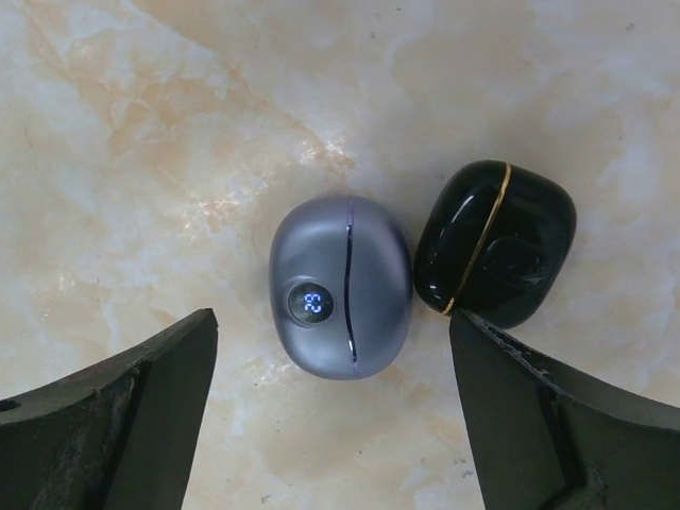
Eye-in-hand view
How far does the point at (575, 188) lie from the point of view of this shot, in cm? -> It's roughly 15.6cm from the lens.
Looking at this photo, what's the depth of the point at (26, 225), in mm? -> 179mm or so.
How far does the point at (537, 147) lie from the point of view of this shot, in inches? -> Its depth is about 6.0in.
